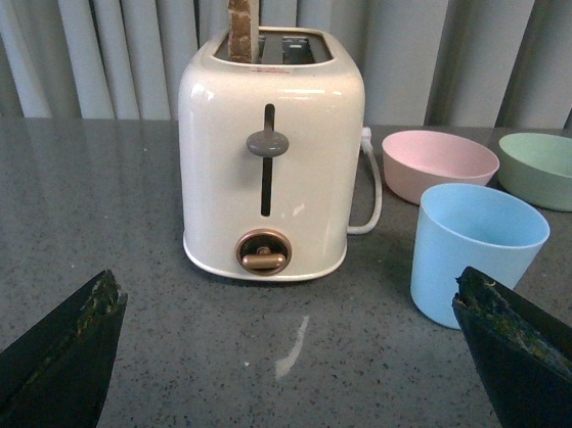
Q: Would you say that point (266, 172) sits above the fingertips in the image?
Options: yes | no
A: yes
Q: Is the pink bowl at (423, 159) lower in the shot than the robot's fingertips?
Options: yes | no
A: no
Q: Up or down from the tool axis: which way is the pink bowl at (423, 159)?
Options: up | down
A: down
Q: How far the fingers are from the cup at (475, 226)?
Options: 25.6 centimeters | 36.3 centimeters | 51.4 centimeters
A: 25.6 centimeters
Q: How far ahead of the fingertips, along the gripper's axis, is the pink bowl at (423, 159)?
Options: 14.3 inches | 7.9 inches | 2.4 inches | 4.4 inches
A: 14.3 inches
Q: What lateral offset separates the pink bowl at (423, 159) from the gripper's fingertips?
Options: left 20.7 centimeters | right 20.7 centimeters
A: right 20.7 centimeters
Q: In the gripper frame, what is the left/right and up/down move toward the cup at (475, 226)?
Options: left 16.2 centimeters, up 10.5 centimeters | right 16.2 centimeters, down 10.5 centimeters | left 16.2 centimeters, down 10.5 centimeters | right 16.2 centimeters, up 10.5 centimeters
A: right 16.2 centimeters, down 10.5 centimeters
